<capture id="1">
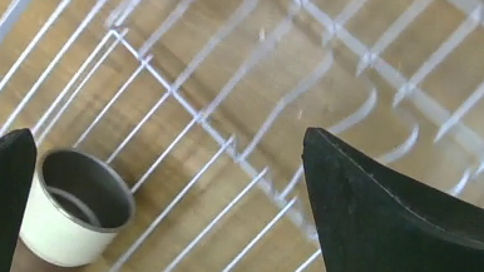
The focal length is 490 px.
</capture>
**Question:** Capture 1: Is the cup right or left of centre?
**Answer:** Left

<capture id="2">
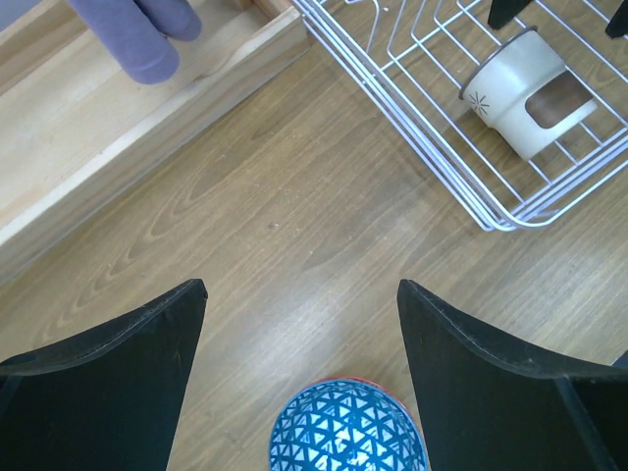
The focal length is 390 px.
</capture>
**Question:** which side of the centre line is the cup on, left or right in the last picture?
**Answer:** Right

